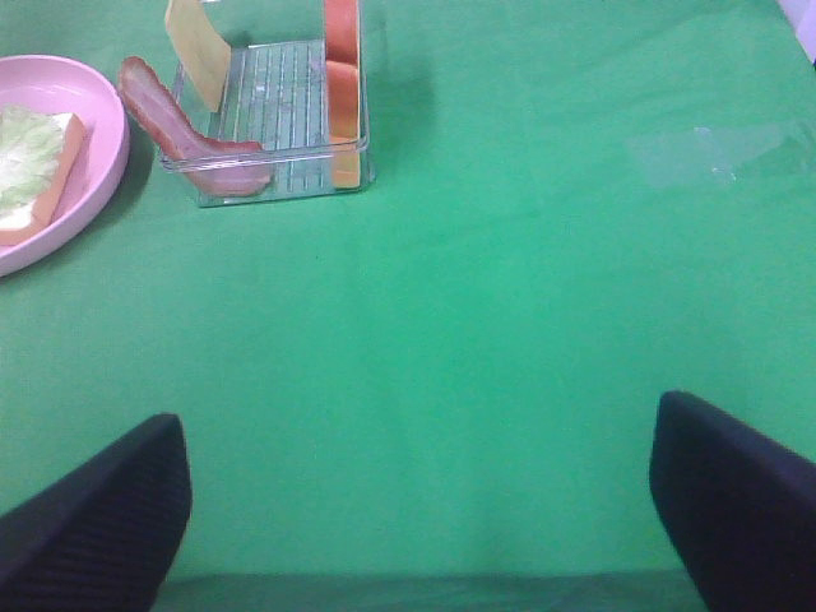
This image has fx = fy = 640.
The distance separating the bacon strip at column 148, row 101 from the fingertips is 13.4 inches.
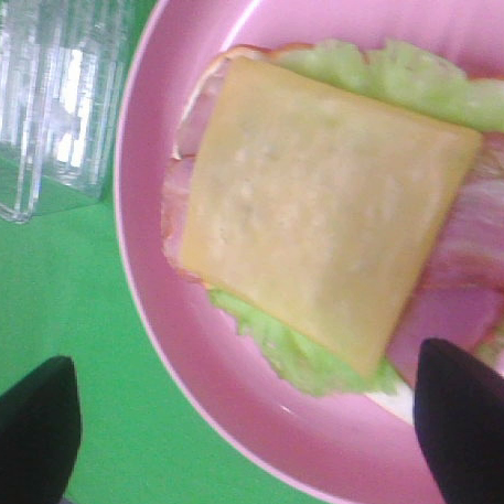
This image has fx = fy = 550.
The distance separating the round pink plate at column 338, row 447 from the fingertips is 3.8 inches.
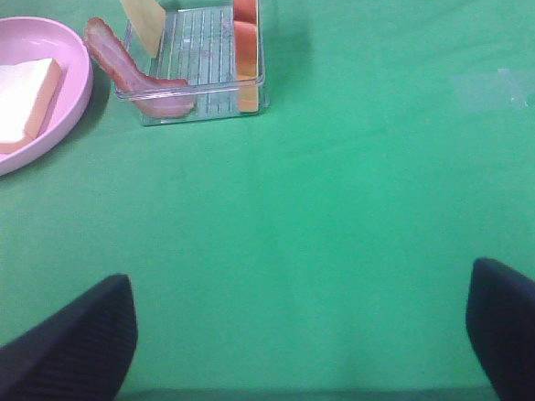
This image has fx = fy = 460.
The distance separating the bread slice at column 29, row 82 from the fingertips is 16.8 inches.
